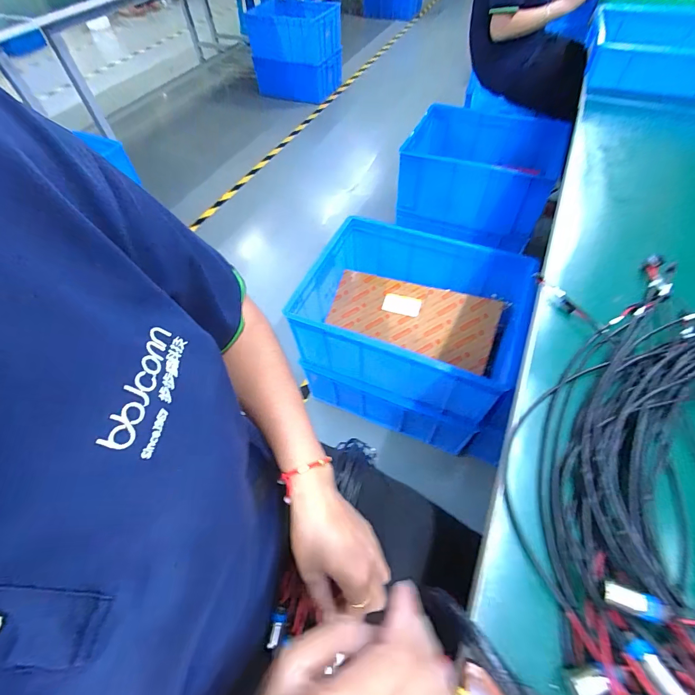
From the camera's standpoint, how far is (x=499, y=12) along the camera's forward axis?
4.175 ft

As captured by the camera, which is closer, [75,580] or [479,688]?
[75,580]

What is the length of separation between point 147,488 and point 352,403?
3.032 ft

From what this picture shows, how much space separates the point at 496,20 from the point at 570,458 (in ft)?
5.536

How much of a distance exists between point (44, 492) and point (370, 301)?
0.904 meters

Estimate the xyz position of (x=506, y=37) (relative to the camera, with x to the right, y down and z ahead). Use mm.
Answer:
(631, -1232, 1382)

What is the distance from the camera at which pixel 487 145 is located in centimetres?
140.2

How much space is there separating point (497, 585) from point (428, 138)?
1.577m

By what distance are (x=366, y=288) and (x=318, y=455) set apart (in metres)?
0.725

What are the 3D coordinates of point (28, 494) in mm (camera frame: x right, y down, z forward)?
(-135, 62, 147)

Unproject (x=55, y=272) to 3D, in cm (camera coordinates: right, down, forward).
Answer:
(-13.9, -3.6, 16.6)

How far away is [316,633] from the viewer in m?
0.213

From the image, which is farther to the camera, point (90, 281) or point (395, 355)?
point (395, 355)

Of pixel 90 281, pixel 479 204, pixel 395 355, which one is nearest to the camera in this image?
pixel 90 281

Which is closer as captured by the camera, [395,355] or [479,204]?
[395,355]

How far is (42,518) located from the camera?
0.490ft

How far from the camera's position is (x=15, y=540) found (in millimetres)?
142

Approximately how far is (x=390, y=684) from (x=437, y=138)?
1.672 meters

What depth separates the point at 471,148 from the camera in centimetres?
143.1

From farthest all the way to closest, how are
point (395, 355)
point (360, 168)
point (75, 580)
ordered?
1. point (360, 168)
2. point (395, 355)
3. point (75, 580)

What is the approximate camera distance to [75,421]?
162mm

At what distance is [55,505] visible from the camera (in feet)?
0.502

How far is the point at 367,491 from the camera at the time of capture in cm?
47.1
